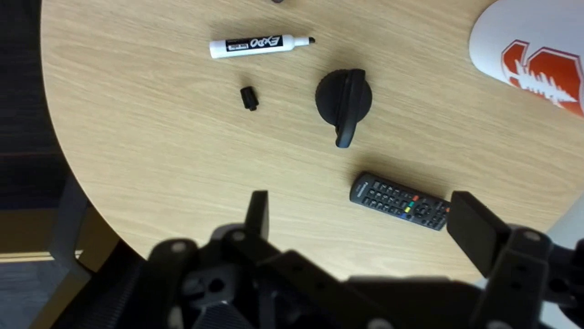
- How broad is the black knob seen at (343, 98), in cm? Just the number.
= 6.4
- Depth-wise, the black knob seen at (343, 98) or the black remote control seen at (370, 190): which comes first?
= black knob
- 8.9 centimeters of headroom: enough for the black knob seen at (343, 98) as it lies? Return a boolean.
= true
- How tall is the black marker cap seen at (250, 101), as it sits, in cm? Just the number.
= 1.5
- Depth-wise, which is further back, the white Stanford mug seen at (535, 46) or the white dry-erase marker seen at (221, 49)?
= white dry-erase marker
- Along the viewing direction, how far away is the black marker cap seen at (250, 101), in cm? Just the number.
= 40.4
